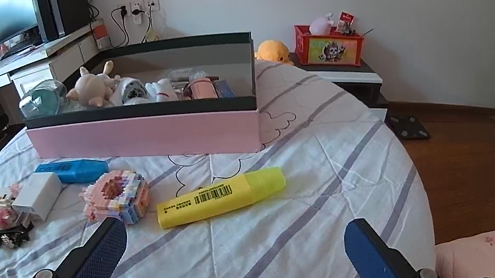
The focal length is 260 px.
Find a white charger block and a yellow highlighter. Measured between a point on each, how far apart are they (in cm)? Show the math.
White charger block: at (39, 194), depth ≈ 19.5 cm
Yellow highlighter: at (249, 188), depth ≈ 19.5 cm
Gap across the image ≈ 19.6 cm
Depth gap = 19.5 - 19.5 = 0.0 cm
Distance = sqrt(gap across the image^2 + depth gap^2) = sqrt(19.6^2 + 0.0^2) = 19.6 cm
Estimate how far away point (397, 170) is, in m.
0.210
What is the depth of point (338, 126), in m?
0.269
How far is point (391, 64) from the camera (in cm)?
140.0
